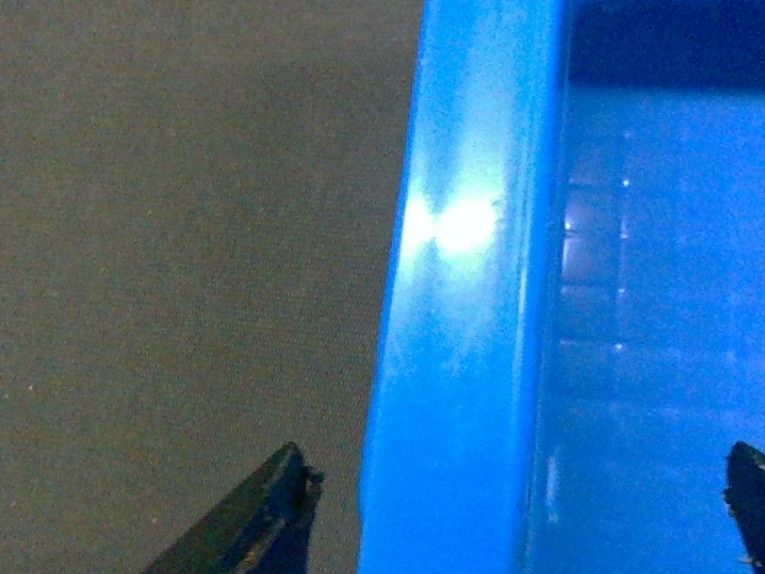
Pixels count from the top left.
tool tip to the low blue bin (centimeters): 15
